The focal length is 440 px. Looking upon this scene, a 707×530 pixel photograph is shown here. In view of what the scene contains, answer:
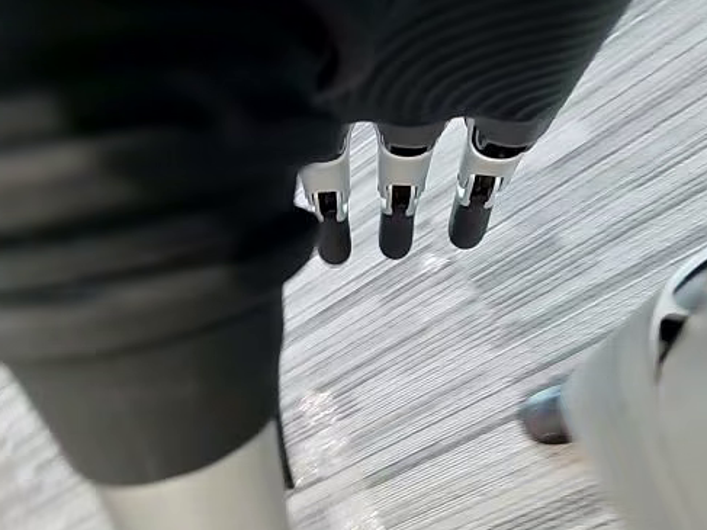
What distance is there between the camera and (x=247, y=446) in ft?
0.201

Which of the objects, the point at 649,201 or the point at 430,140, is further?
the point at 649,201

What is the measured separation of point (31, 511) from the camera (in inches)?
31.53

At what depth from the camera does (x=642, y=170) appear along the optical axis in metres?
0.499

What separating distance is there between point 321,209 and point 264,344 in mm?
98

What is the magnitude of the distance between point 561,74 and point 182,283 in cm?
8.0

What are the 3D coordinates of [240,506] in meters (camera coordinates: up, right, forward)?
(-0.034, -0.016, 0.061)

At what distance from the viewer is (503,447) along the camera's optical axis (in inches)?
19.92

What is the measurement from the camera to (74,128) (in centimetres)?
4.3

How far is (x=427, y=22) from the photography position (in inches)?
2.65

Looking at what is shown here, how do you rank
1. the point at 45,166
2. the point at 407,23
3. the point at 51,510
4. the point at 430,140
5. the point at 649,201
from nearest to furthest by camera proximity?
1. the point at 45,166
2. the point at 407,23
3. the point at 430,140
4. the point at 649,201
5. the point at 51,510

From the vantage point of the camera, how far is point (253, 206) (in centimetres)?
5.8

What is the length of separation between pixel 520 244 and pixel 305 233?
52.3 cm

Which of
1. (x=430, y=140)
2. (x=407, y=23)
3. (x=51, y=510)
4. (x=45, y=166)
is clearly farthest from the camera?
(x=51, y=510)

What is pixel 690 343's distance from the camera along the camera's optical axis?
122mm

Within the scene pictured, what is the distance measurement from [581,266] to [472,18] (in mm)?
506

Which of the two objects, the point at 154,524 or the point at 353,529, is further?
the point at 353,529

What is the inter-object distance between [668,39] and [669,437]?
564 millimetres

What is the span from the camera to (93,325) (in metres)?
0.049

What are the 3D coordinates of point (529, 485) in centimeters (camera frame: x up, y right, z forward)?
(-25.1, 20.0, 48.7)

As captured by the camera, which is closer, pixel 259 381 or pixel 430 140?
pixel 259 381

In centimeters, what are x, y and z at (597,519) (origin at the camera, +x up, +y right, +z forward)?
(-27.2, 26.1, 45.4)

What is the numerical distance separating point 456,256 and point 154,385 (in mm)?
550
